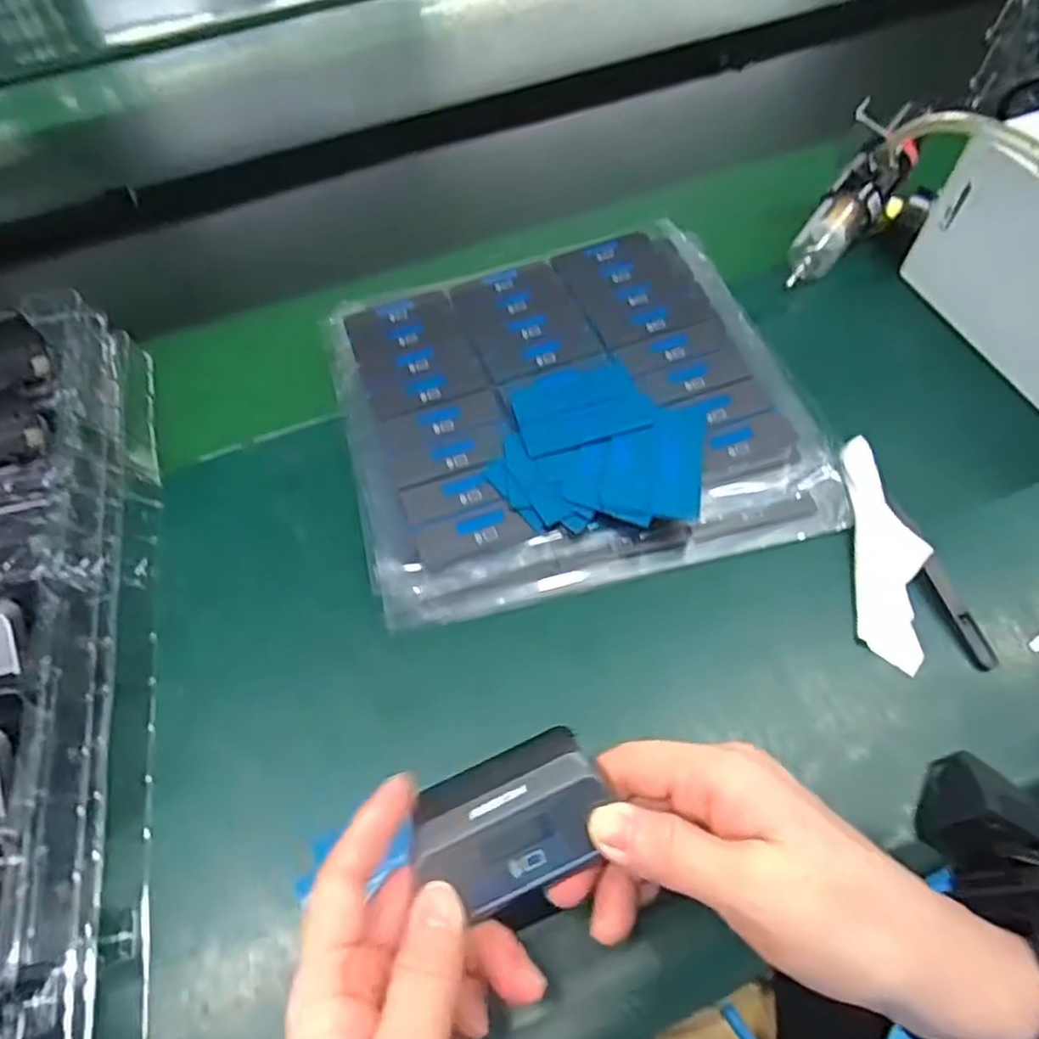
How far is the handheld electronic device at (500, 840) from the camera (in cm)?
23.7
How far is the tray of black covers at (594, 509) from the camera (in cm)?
41.5
